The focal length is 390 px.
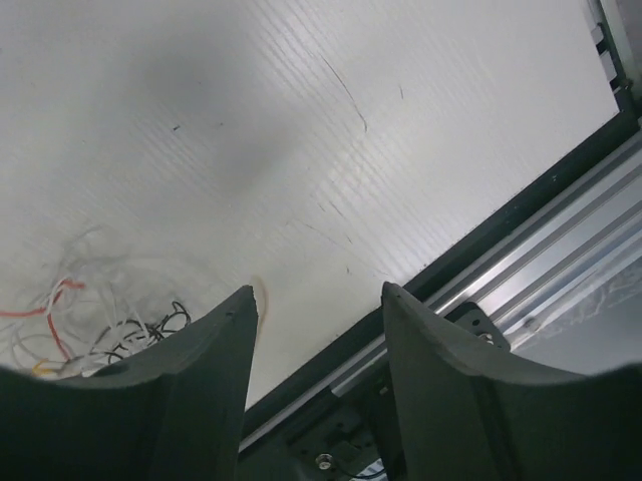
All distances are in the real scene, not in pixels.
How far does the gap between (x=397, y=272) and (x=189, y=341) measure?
20.7 centimetres

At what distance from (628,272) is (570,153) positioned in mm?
126

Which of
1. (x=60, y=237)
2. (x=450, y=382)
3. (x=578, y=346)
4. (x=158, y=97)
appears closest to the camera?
(x=450, y=382)

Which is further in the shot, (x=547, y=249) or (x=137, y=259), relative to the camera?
(x=547, y=249)

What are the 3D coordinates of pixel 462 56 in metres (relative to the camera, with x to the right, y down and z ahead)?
(0.081, -0.109, 0.224)

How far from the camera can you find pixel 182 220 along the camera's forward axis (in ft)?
0.77

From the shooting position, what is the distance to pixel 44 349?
25.2cm

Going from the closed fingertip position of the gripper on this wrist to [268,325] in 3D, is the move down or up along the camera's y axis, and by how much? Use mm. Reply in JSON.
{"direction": "down", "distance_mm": 39}

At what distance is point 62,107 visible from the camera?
0.20 metres

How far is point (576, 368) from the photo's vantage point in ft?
1.18

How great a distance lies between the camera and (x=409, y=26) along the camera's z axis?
0.21m

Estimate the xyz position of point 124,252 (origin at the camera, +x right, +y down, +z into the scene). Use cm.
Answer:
(-11.9, 0.4, 23.5)

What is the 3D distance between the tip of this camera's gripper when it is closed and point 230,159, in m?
0.11

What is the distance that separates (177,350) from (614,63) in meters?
0.31

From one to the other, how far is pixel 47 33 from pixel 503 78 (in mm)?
244

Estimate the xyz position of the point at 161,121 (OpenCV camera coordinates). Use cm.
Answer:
(-8.6, -6.7, 20.8)

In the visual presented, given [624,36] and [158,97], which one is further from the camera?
[624,36]

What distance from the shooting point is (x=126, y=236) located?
0.758ft

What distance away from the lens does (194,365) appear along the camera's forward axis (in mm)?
79

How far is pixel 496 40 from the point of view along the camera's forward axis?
0.22 meters

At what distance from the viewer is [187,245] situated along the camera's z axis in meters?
0.24

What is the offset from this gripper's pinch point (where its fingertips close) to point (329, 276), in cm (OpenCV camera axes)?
(0.6, 0.3, 12.1)

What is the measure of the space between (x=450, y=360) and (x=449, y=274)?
22.9 centimetres

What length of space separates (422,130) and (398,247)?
0.258ft

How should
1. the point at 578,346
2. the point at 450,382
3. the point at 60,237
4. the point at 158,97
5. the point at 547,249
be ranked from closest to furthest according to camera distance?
the point at 450,382, the point at 158,97, the point at 60,237, the point at 547,249, the point at 578,346

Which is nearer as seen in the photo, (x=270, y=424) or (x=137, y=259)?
(x=137, y=259)

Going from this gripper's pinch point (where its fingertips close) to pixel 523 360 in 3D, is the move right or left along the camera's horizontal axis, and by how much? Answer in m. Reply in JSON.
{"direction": "right", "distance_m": 0.041}
